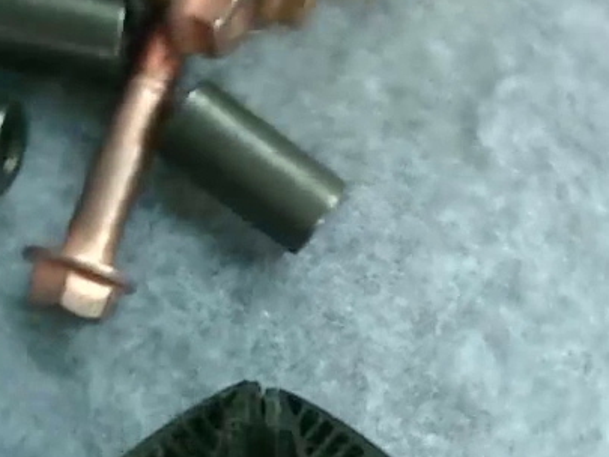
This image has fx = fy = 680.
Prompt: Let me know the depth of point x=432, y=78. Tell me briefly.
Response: The camera is 15.6 centimeters from point x=432, y=78.

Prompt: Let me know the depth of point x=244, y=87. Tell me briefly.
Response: The camera is 14.7 centimeters from point x=244, y=87.

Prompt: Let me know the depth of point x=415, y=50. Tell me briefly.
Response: The camera is 15.6 centimeters from point x=415, y=50.

